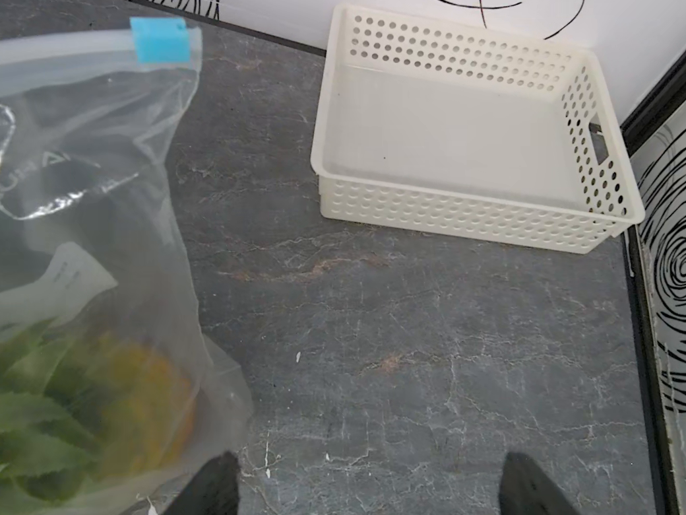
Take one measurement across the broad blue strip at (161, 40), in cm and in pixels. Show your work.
Real span: about 1.4 cm
Edges: (134, 40), (188, 40)
Apparent span = 188 - 134 = 54 px
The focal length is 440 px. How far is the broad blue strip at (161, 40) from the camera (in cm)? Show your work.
Depth = focal length * real span / apparent span = 440 * 1.4 / 54 = 11.4 cm
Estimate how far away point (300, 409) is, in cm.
38.7
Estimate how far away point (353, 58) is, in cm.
59.3
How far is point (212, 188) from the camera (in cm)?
48.3
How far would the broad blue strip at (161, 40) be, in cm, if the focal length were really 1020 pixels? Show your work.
Depth = focal length * real span / apparent span = 1020 * 1.4 / 54 = 26.4 cm
